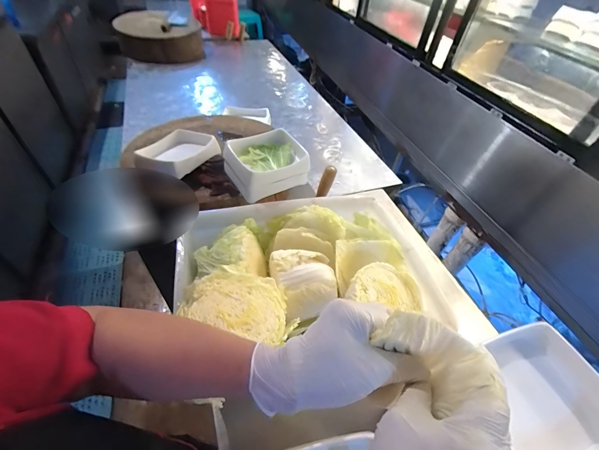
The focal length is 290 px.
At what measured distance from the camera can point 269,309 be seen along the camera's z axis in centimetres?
41.1

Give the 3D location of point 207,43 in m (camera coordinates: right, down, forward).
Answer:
(-0.497, -0.985, 1.566)

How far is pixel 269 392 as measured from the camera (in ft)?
0.752

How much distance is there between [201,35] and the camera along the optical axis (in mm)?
1550

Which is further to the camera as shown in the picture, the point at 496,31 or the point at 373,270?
the point at 496,31

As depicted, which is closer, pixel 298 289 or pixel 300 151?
pixel 298 289

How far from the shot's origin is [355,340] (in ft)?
0.755

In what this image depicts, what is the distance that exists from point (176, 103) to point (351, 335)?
108.4 cm

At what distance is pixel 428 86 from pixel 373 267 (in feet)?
4.963

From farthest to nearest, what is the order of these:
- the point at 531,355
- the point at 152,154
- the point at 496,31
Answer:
the point at 496,31, the point at 152,154, the point at 531,355

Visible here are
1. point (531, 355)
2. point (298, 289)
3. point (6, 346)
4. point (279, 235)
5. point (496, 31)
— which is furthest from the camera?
point (496, 31)

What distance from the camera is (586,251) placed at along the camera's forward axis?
1139 millimetres

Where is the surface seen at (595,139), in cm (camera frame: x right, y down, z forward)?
(75.6, -21.9, 73.8)

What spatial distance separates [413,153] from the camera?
55.62 inches

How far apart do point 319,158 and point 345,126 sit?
0.311m

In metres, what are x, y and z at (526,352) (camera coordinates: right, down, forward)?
(0.273, 0.153, 0.347)

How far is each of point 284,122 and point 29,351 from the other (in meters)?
1.041

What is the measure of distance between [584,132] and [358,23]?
131.3cm

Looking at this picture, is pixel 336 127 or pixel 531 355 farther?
pixel 336 127

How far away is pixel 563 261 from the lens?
1.194m

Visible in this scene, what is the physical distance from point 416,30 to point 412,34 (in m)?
0.021

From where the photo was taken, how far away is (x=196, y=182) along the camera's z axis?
2.047ft

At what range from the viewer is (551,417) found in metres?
0.311
